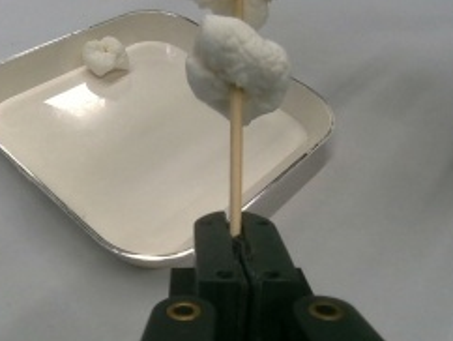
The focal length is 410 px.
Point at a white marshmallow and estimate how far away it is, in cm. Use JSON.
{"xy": [105, 55], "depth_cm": 23.0}
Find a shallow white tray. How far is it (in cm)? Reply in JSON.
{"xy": [115, 141], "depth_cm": 20.9}
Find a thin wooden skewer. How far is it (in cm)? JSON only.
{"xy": [236, 94], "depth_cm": 11.5}
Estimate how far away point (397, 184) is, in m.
0.216
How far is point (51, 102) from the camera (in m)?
0.222
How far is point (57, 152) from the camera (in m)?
0.200
